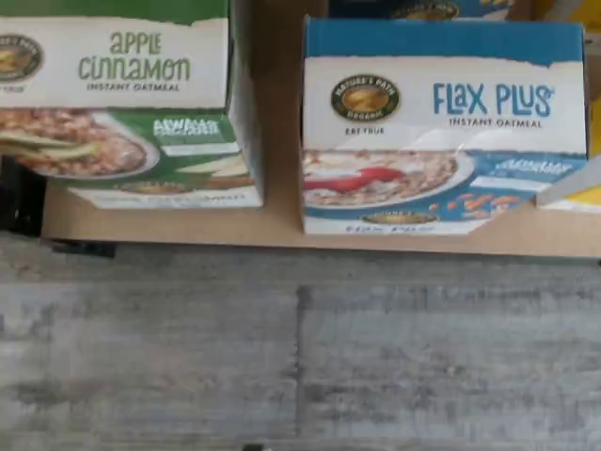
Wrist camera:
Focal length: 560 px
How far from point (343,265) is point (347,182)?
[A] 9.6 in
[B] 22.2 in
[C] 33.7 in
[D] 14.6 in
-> A
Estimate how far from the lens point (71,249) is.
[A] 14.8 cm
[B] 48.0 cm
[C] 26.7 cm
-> B
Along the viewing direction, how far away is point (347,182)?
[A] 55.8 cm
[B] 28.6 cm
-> B
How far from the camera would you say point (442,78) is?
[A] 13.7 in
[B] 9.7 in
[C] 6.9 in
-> B
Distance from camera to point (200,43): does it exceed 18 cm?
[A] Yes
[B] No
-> A
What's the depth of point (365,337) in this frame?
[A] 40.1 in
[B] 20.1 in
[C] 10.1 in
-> B
